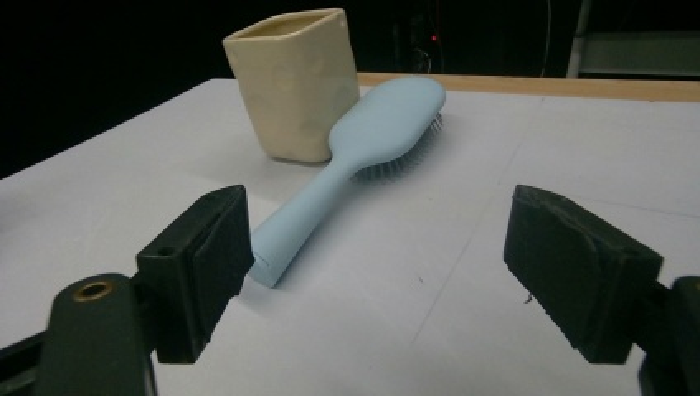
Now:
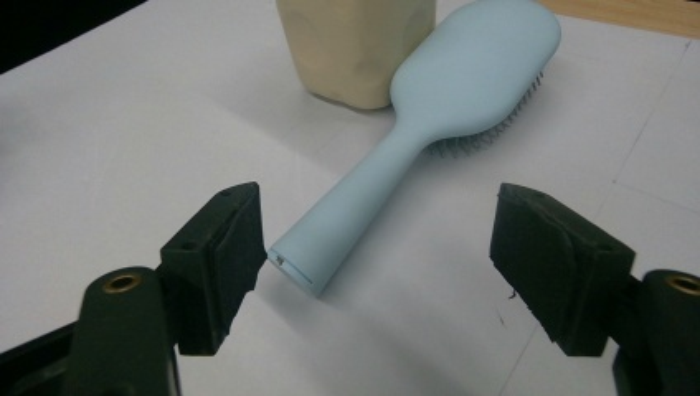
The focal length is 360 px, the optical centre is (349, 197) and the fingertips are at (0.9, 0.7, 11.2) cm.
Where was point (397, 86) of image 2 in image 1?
[332, 136]
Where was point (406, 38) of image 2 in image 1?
[337, 106]
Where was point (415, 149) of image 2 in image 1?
[347, 172]
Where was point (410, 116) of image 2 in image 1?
[342, 152]
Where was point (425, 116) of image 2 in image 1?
[352, 150]
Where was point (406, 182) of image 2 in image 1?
[345, 202]
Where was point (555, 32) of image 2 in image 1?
[441, 89]
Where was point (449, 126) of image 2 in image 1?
[373, 154]
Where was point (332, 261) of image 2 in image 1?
[288, 252]
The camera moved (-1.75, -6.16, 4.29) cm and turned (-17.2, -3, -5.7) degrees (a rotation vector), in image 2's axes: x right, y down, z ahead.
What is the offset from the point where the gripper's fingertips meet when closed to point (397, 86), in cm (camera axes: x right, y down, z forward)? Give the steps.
Same point in image 1: (332, 136)
Lens distortion: small
Corrected for the turn = (332, 136) rotated by (17.2, 3, 5.7) degrees = (363, 15)
Parallax in y = 15 - 86 = -71 px
Pixels from centre = 15 - 197 = -182 px
Depth = (focal length * move down - pixels from centre * move ahead) / parallax = (360 * (-6.16) - (-182) * 4.29) / (-71) = (-2217.6 - (-780.78)) / (-71) = -1436.82 / (-71) = 20.2 cm
Right of the camera = (x - centre x) * depth / focal length = (397 - 349) * 20.2 / 360 = 2.7 cm
Down from the camera = (y - centre y) * depth / focal length = (86 - 197) * 20.2 / 360 = -6.2 cm
From the fingertips = (right, down, depth) - fingertips = (2.7, -6.2, 20.2) - (0.9, 0.7, 11.2) = (1.8, -6.9, 9.0) cm
If I closed now, would that point be between the fingertips? no
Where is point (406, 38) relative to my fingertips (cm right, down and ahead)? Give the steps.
Same point in image 1: (337, 106)
Lens distortion: small
Corrected for the turn = (337, 106) rotated by (17.2, 3, 5.7) degrees = (372, -22)
Parallax in y = -22 - 38 = -60 px
Pixels from centre = -22 - 197 = -219 px
Depth = (focal length * move down - pixels from centre * move ahead) / parallax = (360 * (-6.16) - (-219) * 4.29) / (-60) = (-2217.6 - (-939.51)) / (-60) = -1278.09 / (-60) = 21.3 cm
Right of the camera = (x - centre x) * depth / focal length = (406 - 349) * 21.3 / 360 = 3.4 cm
Down from the camera = (y - centre y) * depth / focal length = (38 - 197) * 21.3 / 360 = -9.4 cm
From the fingertips = (right, down, depth) - fingertips = (3.4, -9.4, 21.3) - (0.9, 0.7, 11.2) = (2.5, -10.1, 10.1) cm
If I closed now, would that point be between the fingertips? no
